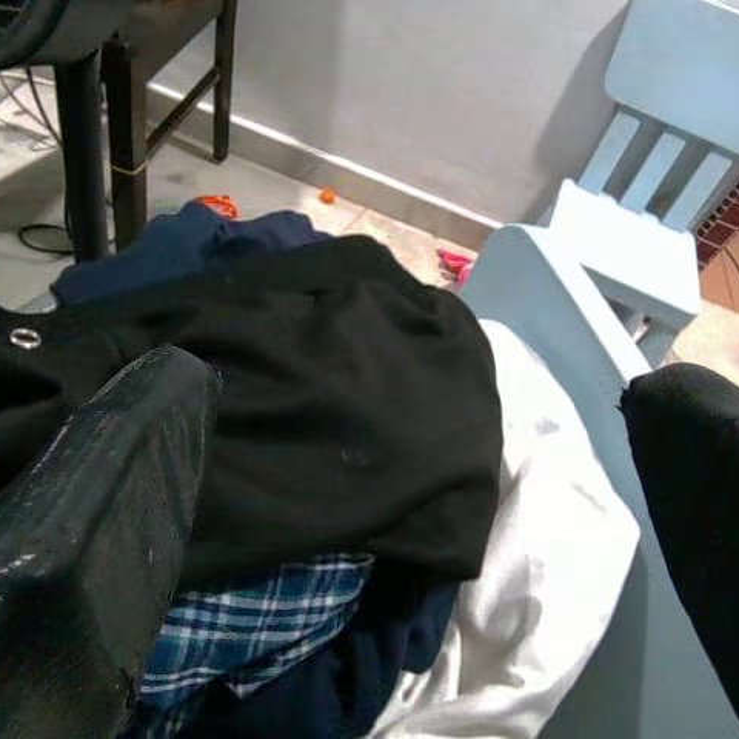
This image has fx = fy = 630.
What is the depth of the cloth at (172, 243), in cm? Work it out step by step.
True span ≈ 14.6 cm
Edges: (66, 269), (296, 214)
Span in pixels = √((296 - 66)² + (269 - 214)²) = 236 px
Depth = focal length · true span / span in pixels = 630 · 14.6 / 236 = 39.0 cm
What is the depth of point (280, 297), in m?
0.304
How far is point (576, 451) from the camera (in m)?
0.345
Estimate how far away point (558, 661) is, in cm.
27.0
